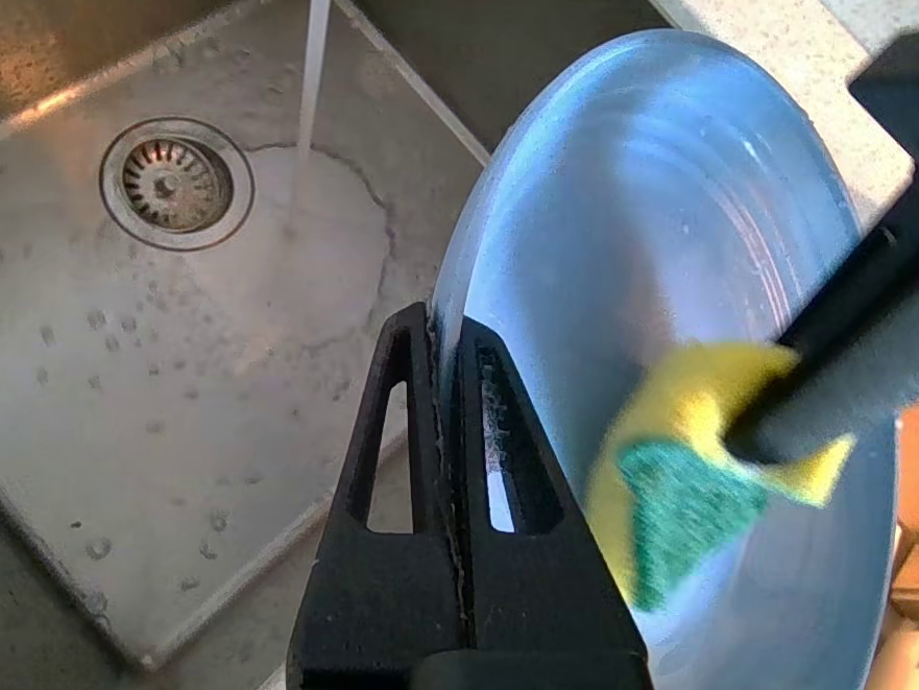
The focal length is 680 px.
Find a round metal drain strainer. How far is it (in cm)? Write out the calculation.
Position in the image: (178, 187)
Endpoints: (101, 184), (251, 184)
Apparent span = 251 − 101 = 150 px
Actual span ≈ 11.3 cm
Depth = focal length × actual span / apparent span = 680 × 11.3 / 150 = 51.2 cm
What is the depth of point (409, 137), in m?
0.603
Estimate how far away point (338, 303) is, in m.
0.537
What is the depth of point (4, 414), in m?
0.438
